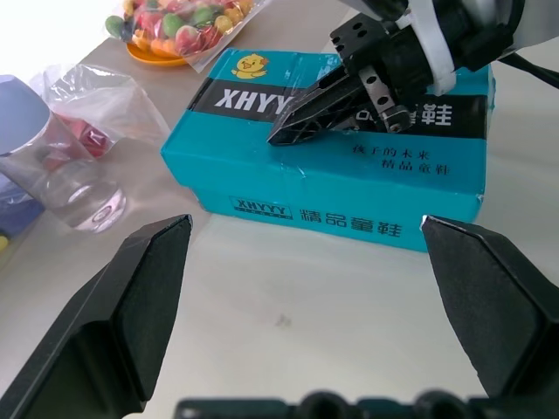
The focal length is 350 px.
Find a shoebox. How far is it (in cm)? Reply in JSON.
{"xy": [263, 139], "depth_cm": 24.7}
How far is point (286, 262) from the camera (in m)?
0.277
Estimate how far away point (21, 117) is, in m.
0.243
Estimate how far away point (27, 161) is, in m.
0.262
